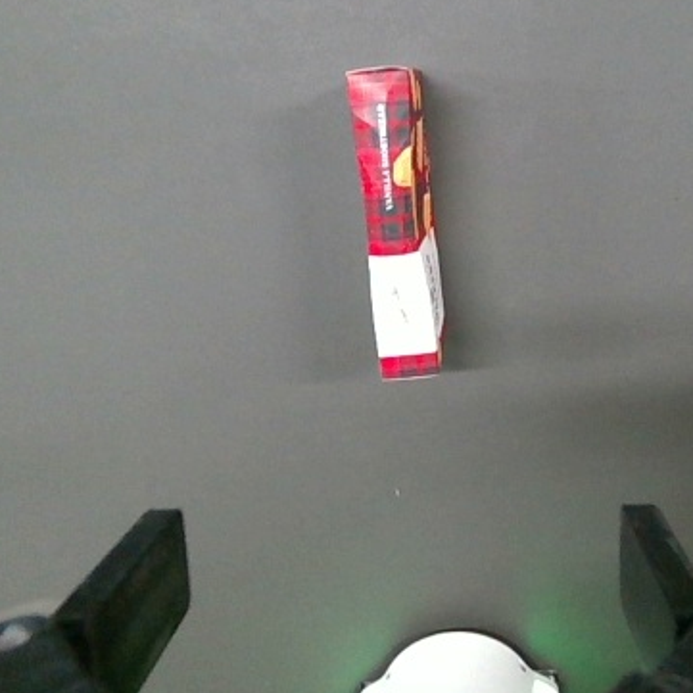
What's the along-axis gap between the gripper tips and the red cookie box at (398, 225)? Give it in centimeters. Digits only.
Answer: 34
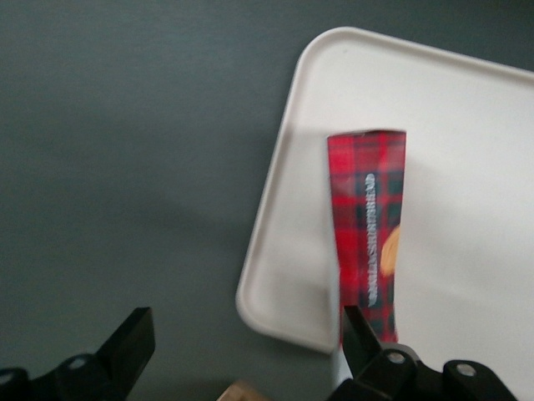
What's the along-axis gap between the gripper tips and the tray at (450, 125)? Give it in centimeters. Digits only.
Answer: 11
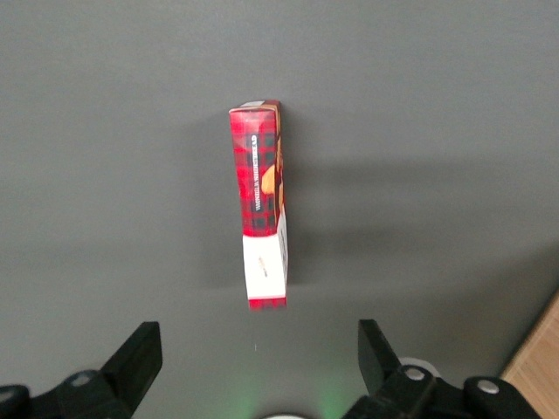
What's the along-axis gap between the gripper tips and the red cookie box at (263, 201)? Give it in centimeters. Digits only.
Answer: 16
